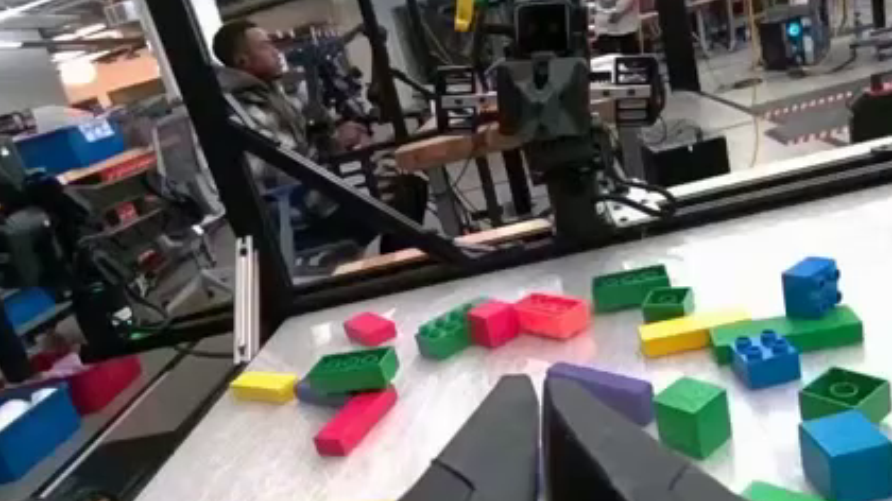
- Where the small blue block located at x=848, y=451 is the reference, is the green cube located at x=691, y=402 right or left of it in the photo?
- left
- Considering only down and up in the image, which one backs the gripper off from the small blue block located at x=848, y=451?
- up
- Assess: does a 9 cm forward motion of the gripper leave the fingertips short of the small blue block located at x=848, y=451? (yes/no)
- yes
